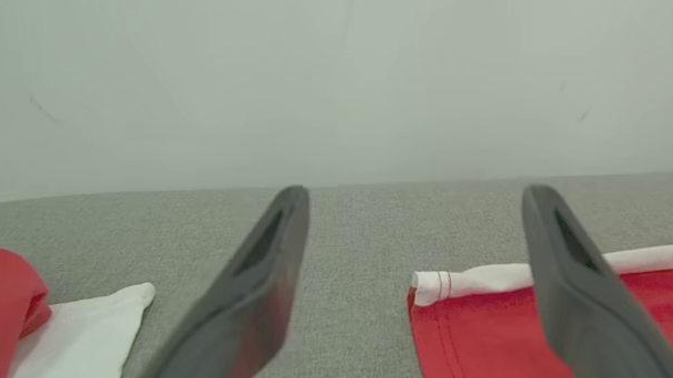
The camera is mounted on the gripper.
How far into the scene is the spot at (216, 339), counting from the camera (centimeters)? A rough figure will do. about 7 centimeters
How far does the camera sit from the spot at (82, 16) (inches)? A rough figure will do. about 21 inches
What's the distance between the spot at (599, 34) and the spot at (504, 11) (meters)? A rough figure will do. about 0.11 meters
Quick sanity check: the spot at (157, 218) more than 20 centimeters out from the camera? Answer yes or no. yes
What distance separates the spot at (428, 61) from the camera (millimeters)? about 547 millimeters
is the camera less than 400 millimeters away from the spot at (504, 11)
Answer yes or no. no
